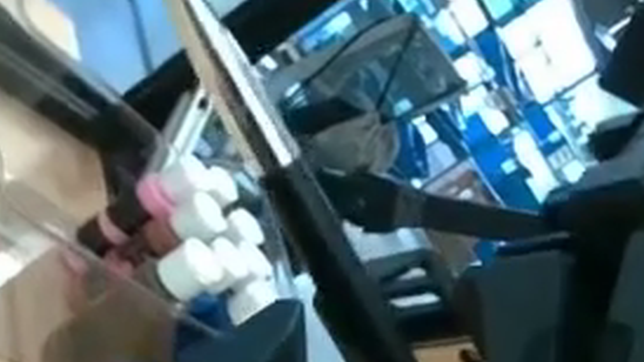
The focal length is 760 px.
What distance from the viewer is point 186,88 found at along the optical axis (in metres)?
0.62

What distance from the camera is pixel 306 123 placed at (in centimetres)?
211.0

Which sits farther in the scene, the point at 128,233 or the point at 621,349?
the point at 128,233

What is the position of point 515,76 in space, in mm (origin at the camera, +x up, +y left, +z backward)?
(666, -1237, -4753)

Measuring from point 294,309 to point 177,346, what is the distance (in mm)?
339

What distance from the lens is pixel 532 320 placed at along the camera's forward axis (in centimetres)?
14.2

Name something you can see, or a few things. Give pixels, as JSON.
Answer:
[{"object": "thin dark paintbrush", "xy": [271, 163]}]

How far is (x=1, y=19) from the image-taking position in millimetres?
539

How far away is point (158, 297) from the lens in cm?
40.5

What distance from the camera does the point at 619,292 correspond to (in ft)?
0.43

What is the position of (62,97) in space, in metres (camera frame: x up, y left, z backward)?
(0.061, 0.189, -0.596)

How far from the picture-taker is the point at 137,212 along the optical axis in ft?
1.59

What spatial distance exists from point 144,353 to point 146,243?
69 mm

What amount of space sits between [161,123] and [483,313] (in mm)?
500

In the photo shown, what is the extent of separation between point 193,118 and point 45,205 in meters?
0.13

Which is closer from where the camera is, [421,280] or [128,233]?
[421,280]

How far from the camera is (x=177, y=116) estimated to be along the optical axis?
0.61 meters
